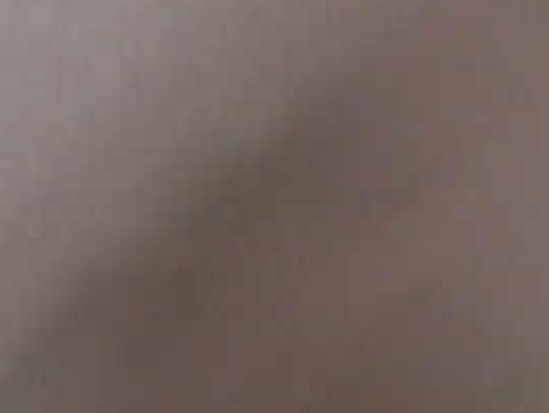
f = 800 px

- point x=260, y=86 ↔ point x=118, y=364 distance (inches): 7.1
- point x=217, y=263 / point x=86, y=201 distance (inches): 3.4
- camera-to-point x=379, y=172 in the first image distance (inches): 18.9
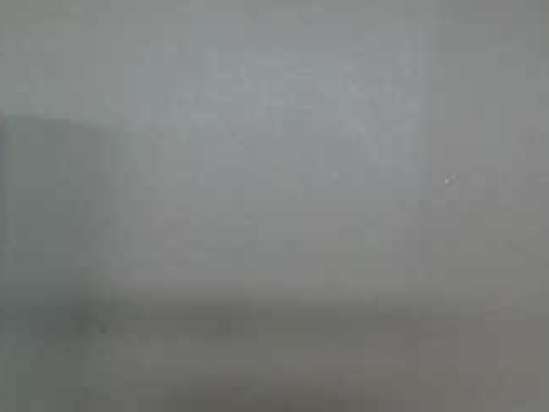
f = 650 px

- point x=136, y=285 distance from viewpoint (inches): 20.4
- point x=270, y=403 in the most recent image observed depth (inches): 20.6
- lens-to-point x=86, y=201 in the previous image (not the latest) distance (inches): 17.4
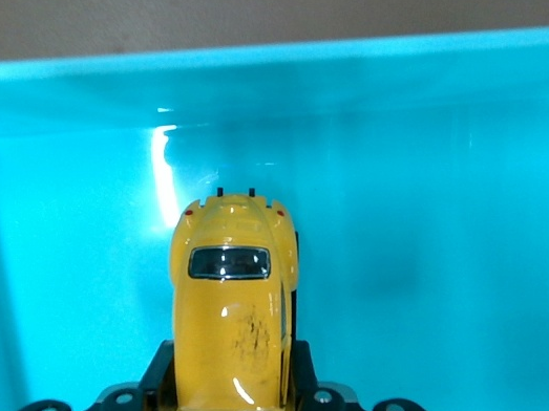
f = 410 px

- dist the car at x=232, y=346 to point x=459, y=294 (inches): 4.9
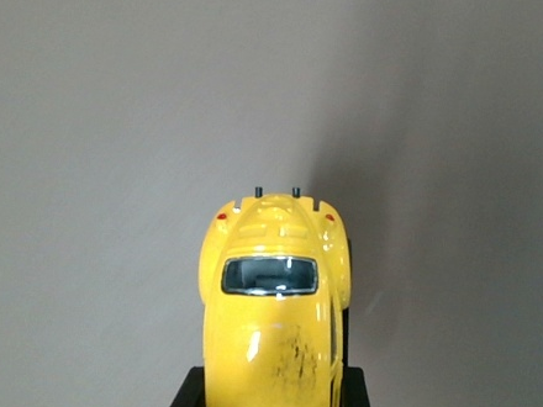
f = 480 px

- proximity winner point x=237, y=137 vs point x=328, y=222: point x=328, y=222
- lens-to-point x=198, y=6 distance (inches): 10.1
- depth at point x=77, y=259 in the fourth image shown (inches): 10.3
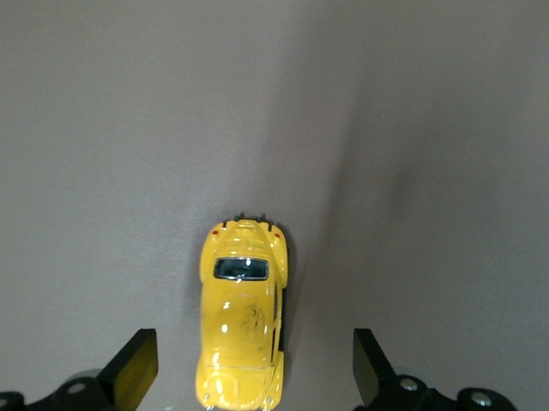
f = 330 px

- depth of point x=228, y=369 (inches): 6.5
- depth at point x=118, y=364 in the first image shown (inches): 18.3
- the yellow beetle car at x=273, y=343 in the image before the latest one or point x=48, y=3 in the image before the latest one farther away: point x=48, y=3 in the image before the latest one
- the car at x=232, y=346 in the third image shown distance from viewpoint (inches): 5.2
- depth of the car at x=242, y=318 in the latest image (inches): 6.4
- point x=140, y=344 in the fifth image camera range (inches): 5.3
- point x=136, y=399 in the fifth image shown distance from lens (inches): 5.1
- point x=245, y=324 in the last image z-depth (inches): 6.4
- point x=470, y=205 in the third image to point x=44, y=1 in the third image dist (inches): 8.3
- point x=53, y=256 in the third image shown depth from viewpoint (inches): 7.1
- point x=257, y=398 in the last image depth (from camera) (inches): 6.5
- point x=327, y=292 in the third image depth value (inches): 7.7
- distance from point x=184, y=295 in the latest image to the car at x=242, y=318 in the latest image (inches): 1.8
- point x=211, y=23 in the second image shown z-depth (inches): 20.0
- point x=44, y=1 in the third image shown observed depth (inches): 6.6
